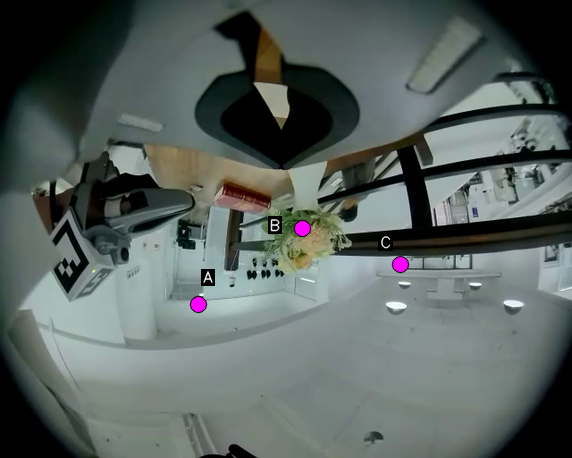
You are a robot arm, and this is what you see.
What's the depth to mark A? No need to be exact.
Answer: 269cm.
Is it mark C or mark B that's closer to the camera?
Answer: Mark B.
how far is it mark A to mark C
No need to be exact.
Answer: 688cm.
